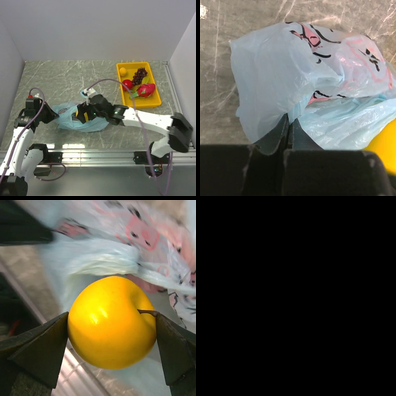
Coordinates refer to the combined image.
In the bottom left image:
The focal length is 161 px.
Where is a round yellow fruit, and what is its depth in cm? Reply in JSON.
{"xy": [106, 334], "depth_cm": 11.9}
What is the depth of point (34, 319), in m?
0.351
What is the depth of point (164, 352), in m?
0.119
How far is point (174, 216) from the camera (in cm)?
27.7
